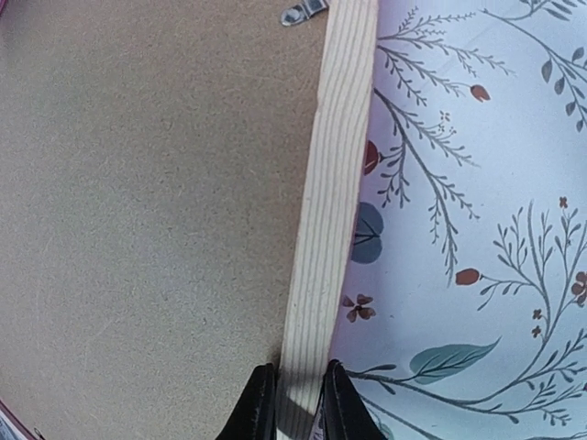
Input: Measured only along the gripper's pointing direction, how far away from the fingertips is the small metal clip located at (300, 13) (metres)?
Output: 0.053 metres.
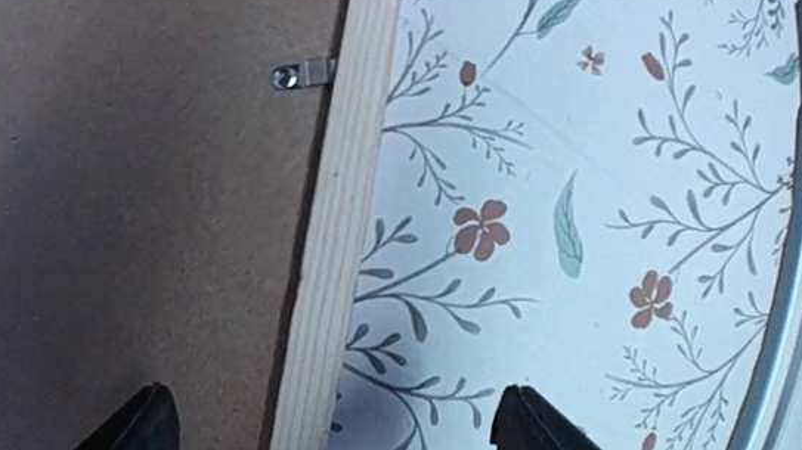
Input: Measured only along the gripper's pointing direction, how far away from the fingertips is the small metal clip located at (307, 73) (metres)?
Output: 0.083 metres.
